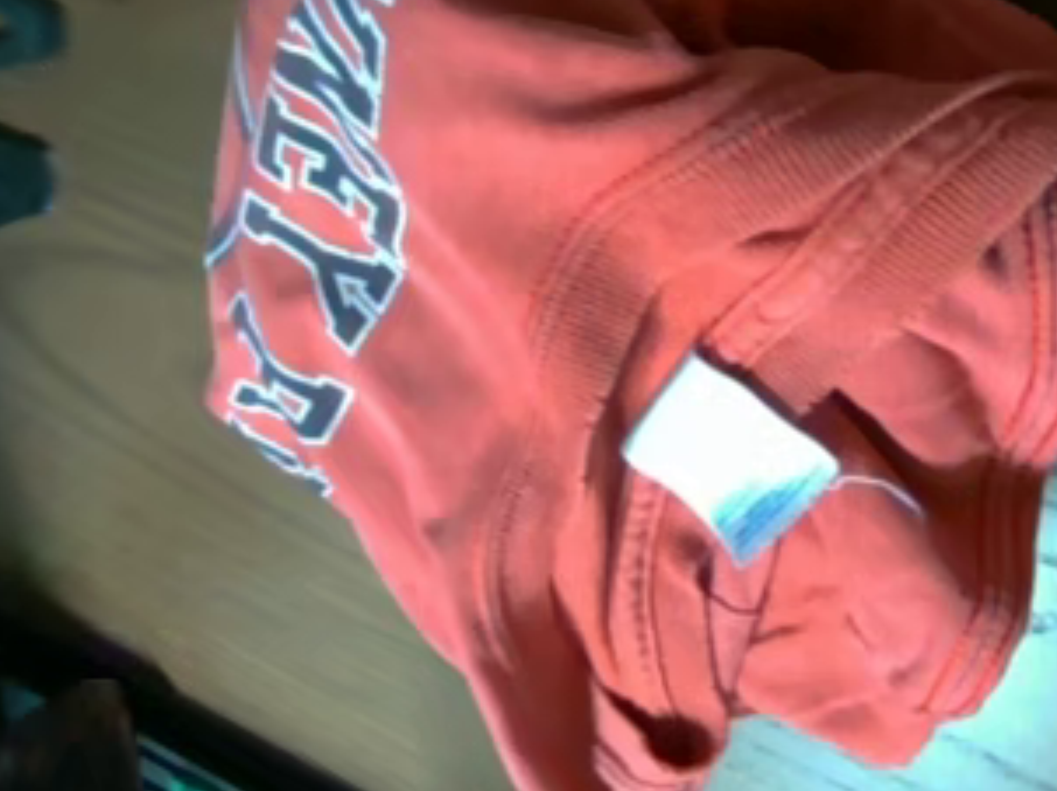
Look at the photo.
Query: Tell me how wide the white neck tag is.
Result: 3.5 cm.
Query: From the red fabric at (722,141), how far is the white neck tag at (715,446)?
Result: 5.8 cm.
